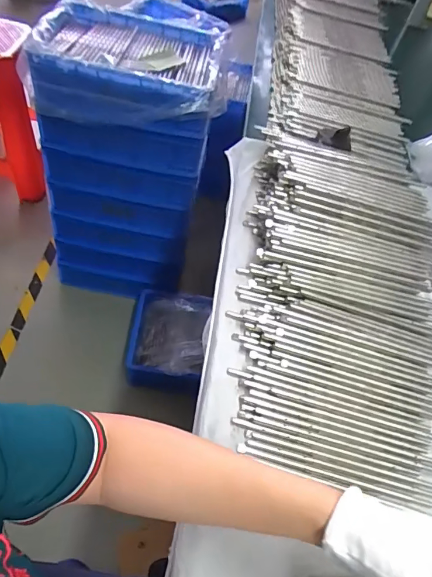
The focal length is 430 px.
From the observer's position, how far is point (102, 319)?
1546mm

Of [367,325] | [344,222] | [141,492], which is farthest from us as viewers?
[344,222]

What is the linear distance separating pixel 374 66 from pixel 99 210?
29.55 inches

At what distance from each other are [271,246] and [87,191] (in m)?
0.75

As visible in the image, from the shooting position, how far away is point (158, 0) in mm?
1899

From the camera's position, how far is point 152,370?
118.8cm

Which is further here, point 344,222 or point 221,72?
point 221,72

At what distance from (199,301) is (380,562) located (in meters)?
1.11

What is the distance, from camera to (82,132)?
1.07 meters

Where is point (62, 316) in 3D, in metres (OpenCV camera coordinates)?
(-0.562, 0.105, 1.549)

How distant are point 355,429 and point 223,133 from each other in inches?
53.89

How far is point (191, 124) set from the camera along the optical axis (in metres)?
1.04

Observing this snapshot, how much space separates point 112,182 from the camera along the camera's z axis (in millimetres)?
1164

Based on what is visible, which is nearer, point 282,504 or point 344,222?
point 282,504

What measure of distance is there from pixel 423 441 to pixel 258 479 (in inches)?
10.99

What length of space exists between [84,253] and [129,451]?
1.16 m

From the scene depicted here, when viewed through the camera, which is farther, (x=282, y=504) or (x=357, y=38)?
(x=357, y=38)

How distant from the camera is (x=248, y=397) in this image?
472 mm

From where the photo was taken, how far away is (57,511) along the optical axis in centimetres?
91.7

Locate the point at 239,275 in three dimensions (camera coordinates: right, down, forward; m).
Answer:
(0.032, -0.015, 0.609)

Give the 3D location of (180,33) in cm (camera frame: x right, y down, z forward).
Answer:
(-9.3, -63.4, 117.8)

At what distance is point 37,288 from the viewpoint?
58.19 inches

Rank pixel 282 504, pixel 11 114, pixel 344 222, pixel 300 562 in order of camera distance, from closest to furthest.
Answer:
pixel 282 504 < pixel 300 562 < pixel 344 222 < pixel 11 114
